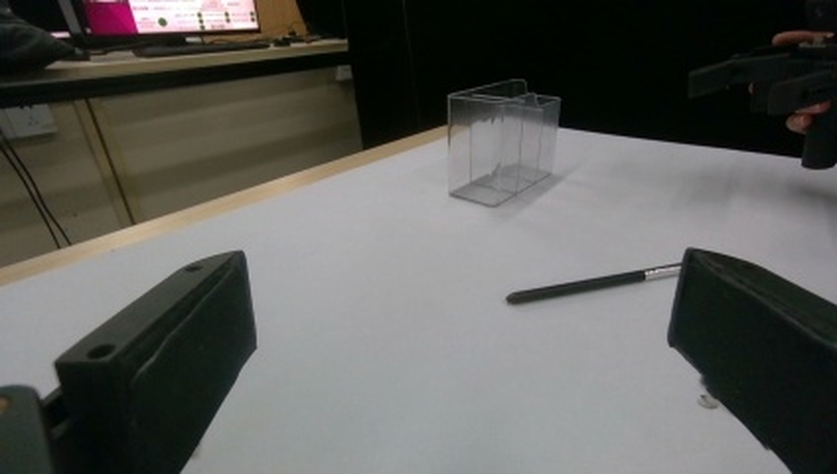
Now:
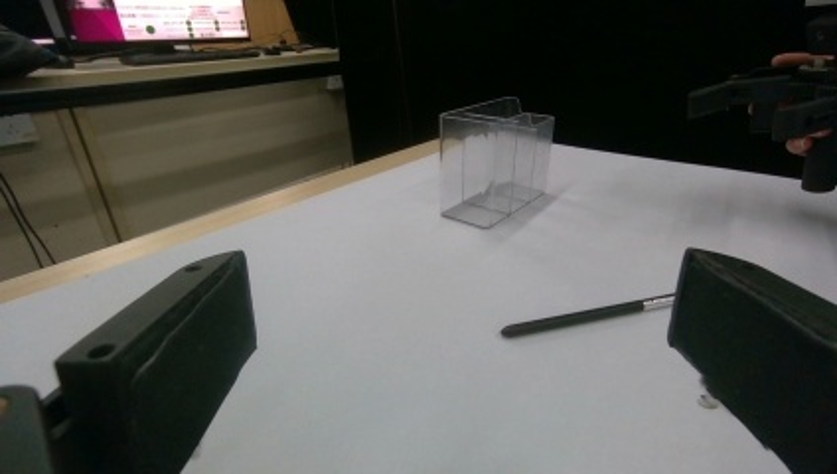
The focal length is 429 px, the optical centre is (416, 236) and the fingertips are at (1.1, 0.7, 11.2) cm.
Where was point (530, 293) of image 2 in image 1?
[535, 265]
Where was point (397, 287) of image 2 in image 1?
[406, 260]
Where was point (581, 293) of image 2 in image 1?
[585, 264]
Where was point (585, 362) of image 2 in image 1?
[588, 326]
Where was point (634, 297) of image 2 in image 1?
[636, 267]
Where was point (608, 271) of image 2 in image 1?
[612, 245]
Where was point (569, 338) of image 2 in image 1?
[573, 305]
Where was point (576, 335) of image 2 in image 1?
[579, 302]
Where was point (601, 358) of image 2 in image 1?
[603, 322]
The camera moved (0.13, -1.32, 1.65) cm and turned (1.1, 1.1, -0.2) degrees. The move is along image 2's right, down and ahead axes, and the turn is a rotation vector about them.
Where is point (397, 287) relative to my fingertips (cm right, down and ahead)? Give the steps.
In image 1: (406, 260)
Lens distortion: small
Corrected for the turn = (406, 260) rotated by (-1.1, -1.1, 0.2) degrees = (398, 268)
Shift in y = 268 - 287 = -19 px
Pixels from centre = 268 - 236 = 32 px
Depth = (focal length * move down - pixels from centre * move ahead) / shift = (429 * (-1.32) - 32 * 1.65) / (-19) = (-566.28 - 52.8) / (-19) = -619.08 / (-19) = 32.6 cm
Right of the camera = (x - centre x) * depth / focal length = (397 - 416) * 32.6 / 429 = -1.4 cm
Down from the camera = (y - centre y) * depth / focal length = (287 - 236) * 32.6 / 429 = 3.9 cm
Offset = (right, down, depth) - fingertips = (-1.4, 3.9, 32.6) - (1.1, 0.7, 11.2) = (-2.5, 3.2, 21.4) cm
Would closing now pinch that exact spot? no
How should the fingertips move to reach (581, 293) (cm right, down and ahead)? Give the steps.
In image 1: (585, 264)
Lens distortion: small
Corrected for the turn = (585, 264) rotated by (-1.1, -1.1, 0.2) degrees = (576, 273)
Shift in y = 273 - 293 = -20 px
Pixels from centre = 273 - 236 = 37 px
Depth = (focal length * move down - pixels from centre * move ahead) / shift = (429 * (-1.32) - 37 * 1.65) / (-20) = (-566.28 - 61.05) / (-20) = -627.33 / (-20) = 31.4 cm
Right of the camera = (x - centre x) * depth / focal length = (581 - 416) * 31.4 / 429 = 12.1 cm
Down from the camera = (y - centre y) * depth / focal length = (293 - 236) * 31.4 / 429 = 4.2 cm
Offset = (right, down, depth) - fingertips = (12.1, 4.2, 31.4) - (1.1, 0.7, 11.2) = (11.0, 3.5, 20.2) cm
Would closing now pinch that exact spot? no
